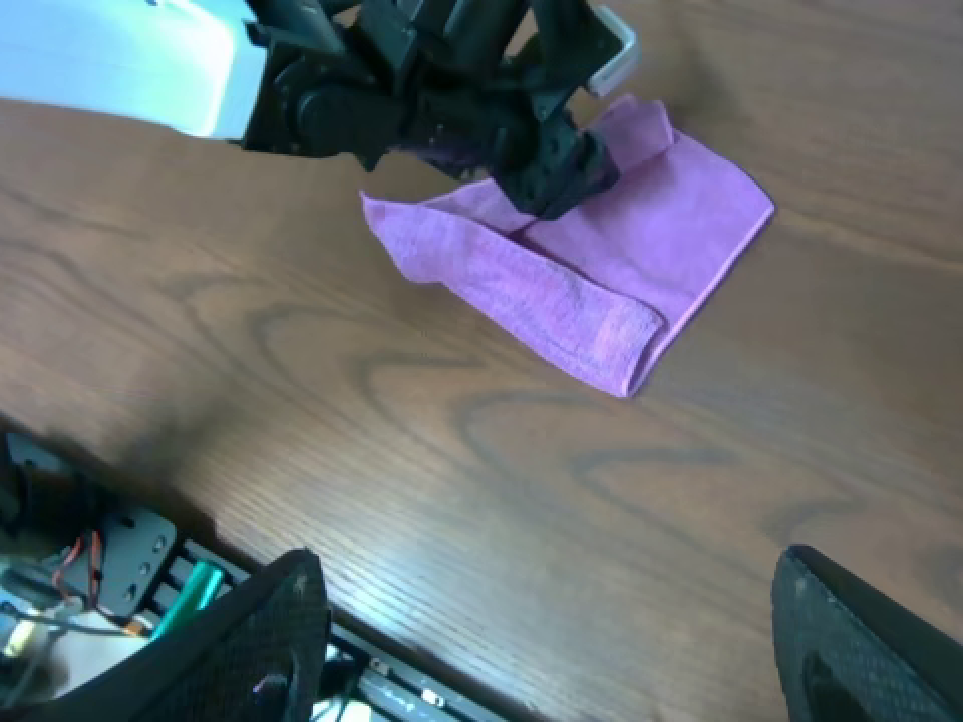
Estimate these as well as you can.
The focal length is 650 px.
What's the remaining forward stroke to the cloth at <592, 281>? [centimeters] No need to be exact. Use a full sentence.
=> To be level with the cloth at <592, 281>, the gripper must still advance 41 centimeters.
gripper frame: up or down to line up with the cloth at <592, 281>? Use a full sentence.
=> In the tool frame, the vertical direction toward the cloth at <592, 281> is down.
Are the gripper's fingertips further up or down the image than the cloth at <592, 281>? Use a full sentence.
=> In the image, the gripper's fingertips appear further down.
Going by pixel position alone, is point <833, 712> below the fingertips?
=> Yes.
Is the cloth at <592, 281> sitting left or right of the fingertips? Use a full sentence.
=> To bring the tool in line with the cloth at <592, 281>, nudge it right.
